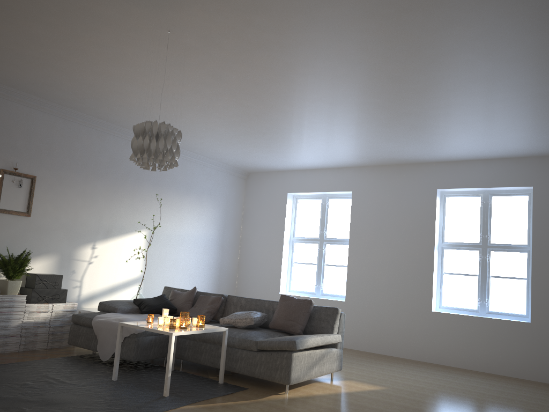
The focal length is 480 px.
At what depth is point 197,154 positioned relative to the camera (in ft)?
24.6

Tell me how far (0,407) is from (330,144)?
4607 millimetres

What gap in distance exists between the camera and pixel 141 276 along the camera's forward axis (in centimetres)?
670

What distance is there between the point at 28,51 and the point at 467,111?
4121mm

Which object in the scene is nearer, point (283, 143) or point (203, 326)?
point (203, 326)

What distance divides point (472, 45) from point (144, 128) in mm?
2427

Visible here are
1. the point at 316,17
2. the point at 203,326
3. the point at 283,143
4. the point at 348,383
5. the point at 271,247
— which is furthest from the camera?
the point at 271,247

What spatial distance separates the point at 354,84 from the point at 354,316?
3.98m

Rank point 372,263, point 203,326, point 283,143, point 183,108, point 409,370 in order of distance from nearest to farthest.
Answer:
point 203,326
point 183,108
point 409,370
point 283,143
point 372,263

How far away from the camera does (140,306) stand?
18.2 feet

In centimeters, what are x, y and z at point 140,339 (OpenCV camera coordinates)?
(-131, 123, 465)

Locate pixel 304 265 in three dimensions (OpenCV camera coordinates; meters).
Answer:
(0.51, 0.89, 8.05)

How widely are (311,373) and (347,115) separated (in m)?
2.67

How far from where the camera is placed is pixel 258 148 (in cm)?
683

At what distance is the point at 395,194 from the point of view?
707 cm

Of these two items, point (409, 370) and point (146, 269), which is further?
point (146, 269)

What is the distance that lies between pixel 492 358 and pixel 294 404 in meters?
3.40

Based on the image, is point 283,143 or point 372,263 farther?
point 372,263

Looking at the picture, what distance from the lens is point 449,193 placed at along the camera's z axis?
684 cm

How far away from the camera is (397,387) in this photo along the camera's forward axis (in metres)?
4.84

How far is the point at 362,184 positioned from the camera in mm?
7395

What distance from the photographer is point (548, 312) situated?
5787mm

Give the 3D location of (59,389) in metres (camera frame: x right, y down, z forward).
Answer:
(-1.70, 1.39, 3.75)
